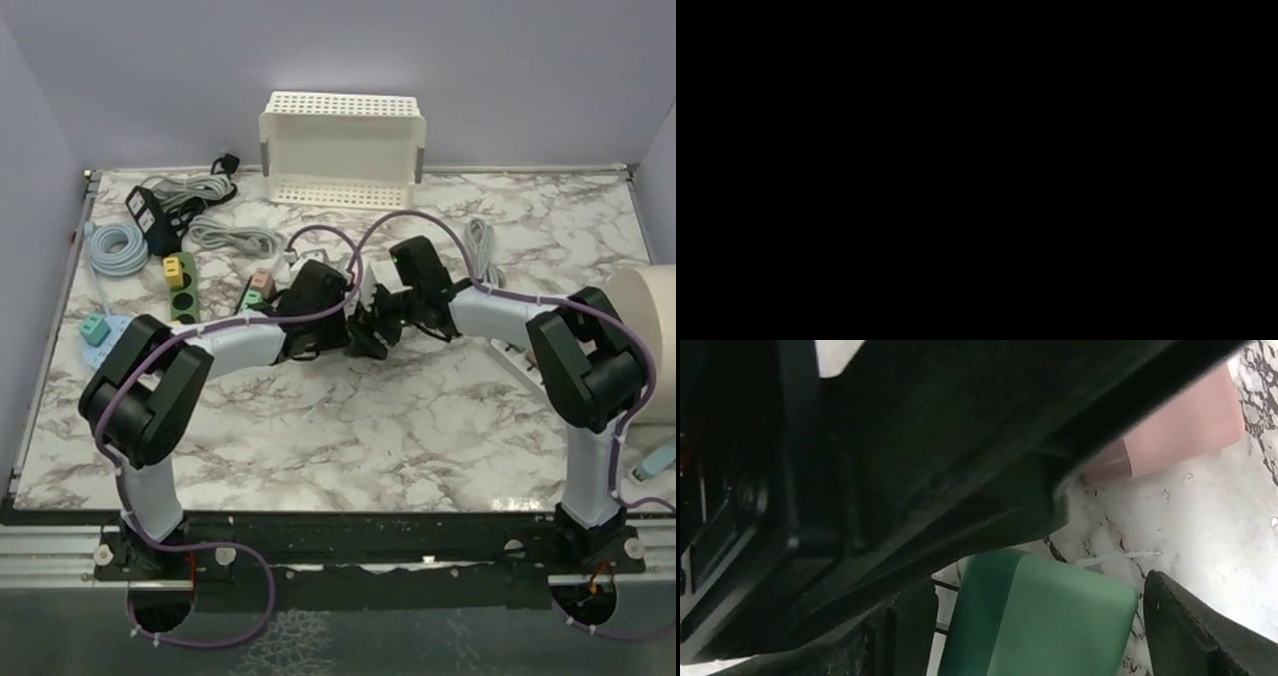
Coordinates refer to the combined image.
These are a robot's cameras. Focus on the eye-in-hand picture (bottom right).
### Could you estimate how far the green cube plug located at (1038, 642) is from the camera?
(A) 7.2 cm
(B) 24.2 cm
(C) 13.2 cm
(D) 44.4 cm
C

